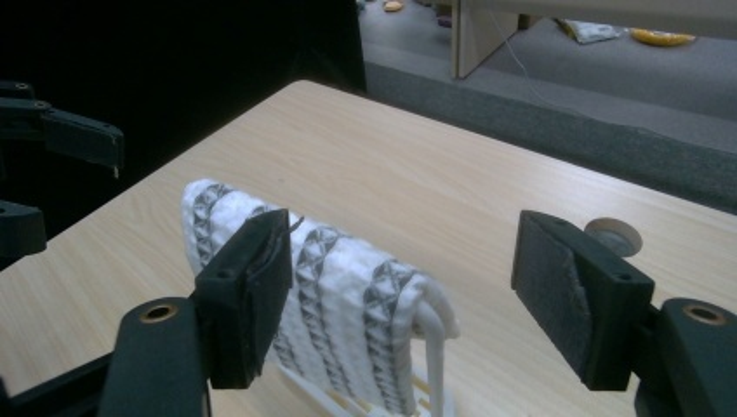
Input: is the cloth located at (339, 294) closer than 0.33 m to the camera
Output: Yep
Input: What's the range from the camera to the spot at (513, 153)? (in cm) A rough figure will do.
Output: The spot at (513, 153) sits about 47 cm away.
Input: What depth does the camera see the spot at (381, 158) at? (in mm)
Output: The depth is 494 mm.
